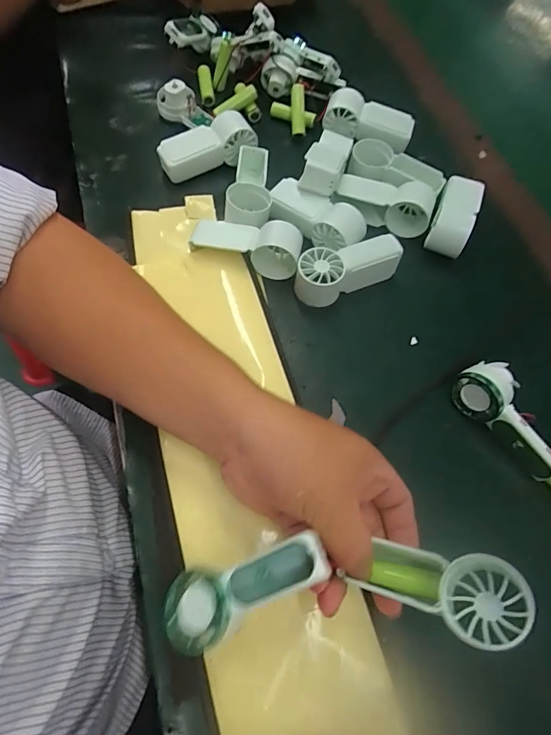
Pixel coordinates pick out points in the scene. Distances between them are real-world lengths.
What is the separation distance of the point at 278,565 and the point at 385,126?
43.8 centimetres

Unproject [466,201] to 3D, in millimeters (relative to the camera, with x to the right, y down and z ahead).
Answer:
(176, -154, 394)

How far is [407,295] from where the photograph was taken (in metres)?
0.384

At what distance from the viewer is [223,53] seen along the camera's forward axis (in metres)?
0.471

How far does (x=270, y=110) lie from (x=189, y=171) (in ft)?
0.438

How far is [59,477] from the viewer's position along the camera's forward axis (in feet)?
0.913

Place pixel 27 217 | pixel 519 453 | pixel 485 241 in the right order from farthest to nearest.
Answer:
pixel 485 241 → pixel 519 453 → pixel 27 217

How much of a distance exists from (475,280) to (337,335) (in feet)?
0.460

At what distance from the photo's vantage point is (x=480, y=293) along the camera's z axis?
38.1cm

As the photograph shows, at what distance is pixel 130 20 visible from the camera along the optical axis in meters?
0.512

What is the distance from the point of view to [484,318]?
371 millimetres

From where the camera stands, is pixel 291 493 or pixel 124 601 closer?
pixel 291 493

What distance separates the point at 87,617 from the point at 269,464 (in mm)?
160

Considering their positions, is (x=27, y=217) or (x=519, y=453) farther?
(x=519, y=453)

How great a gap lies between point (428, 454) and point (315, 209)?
0.235 meters

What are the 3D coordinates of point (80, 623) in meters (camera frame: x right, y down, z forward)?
(-0.119, 0.156, 0.260)

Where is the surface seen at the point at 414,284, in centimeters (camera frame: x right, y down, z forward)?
(12.7, -7.6, 39.0)

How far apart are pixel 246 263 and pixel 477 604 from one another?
28.2cm

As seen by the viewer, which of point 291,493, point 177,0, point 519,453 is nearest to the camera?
point 291,493

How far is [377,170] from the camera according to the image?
0.410 metres

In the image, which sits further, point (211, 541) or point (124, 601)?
point (124, 601)

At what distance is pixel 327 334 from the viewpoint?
362mm

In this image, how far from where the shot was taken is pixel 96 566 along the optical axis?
0.901 ft
